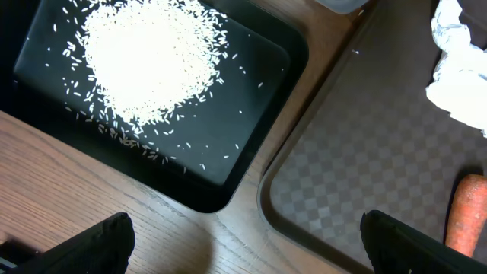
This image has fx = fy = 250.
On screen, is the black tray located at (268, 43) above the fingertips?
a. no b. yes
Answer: b.
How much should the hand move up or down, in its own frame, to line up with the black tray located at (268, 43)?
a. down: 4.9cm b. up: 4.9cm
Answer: b.
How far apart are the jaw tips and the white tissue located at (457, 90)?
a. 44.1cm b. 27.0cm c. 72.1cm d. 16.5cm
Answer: b.
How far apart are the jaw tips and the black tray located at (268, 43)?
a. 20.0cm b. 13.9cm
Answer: a.
